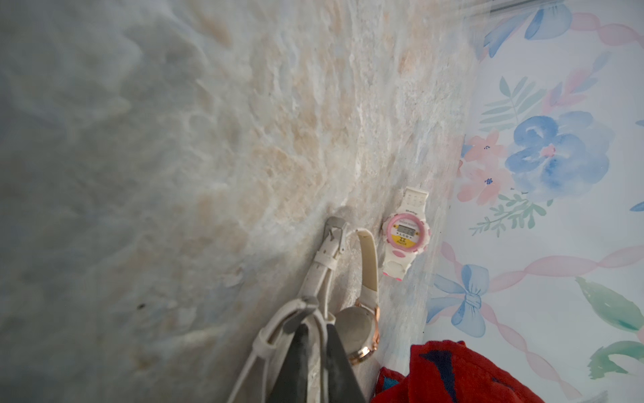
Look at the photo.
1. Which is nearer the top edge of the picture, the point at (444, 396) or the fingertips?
the fingertips
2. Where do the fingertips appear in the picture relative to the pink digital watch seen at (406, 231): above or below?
below
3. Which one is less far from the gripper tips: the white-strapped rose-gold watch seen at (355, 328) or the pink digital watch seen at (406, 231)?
the white-strapped rose-gold watch
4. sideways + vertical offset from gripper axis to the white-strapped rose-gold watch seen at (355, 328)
right by 0.8 inches; down by 0.9 inches
